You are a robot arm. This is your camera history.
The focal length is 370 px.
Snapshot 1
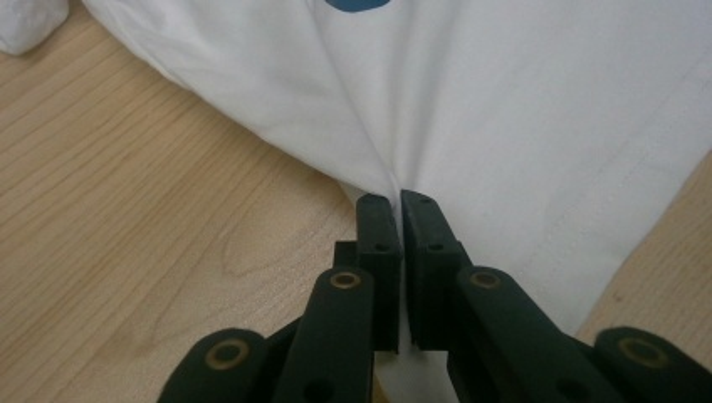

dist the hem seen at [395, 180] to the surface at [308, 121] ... 0.03 meters
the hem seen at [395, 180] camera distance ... 0.10 meters
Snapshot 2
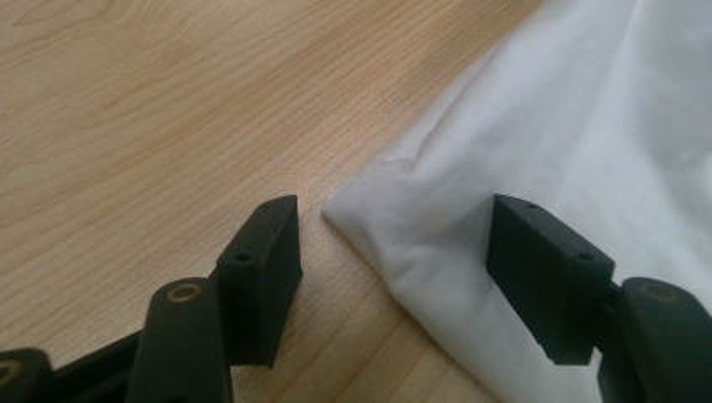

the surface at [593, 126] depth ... 0.11 meters
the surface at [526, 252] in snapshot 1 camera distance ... 0.11 meters
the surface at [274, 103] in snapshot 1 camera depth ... 0.12 meters
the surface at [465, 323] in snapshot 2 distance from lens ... 0.09 meters
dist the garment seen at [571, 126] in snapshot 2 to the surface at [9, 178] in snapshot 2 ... 0.17 meters
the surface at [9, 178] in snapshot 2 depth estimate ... 0.11 meters
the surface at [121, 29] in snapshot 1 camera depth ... 0.14 meters
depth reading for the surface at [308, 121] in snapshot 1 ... 0.11 meters
